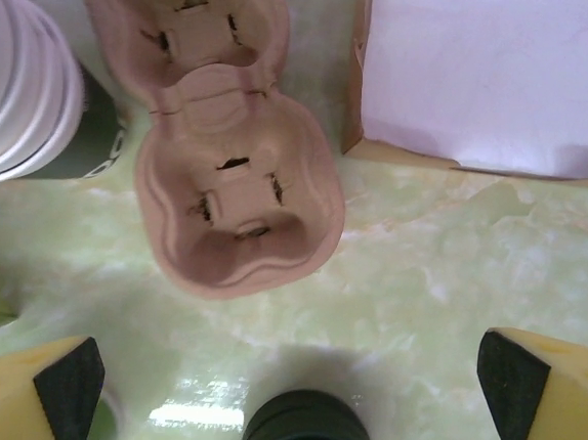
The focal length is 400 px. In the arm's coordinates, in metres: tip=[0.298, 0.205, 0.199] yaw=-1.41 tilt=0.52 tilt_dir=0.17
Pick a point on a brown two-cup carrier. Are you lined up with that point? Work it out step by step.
Brown two-cup carrier: pixel (228, 143)
Going straight down, the gripper lands at: (289, 284)
Error right in the image ≈ -0.033 m
Error up in the image ≈ 0.080 m
Image right, in the arm's axes = (cos(yaw), sin(yaw)) = (cos(-1.41), sin(-1.41)) = (0.160, -0.987)
Image up, in the arm's axes = (-sin(yaw), cos(yaw)) = (0.987, 0.160)
Move = error right · image right + error up · image up = -0.033 · (0.160, -0.987) + 0.080 · (0.987, 0.160) = (0.074, 0.045) m
Target = tip + move = (0.298, 0.205) + (0.074, 0.045) = (0.372, 0.250) m
Distance to move = √(0.074² + 0.045²) = 0.087 m
Lined up (within 0.02 m)? 0.087 ≥ 0.02, so no
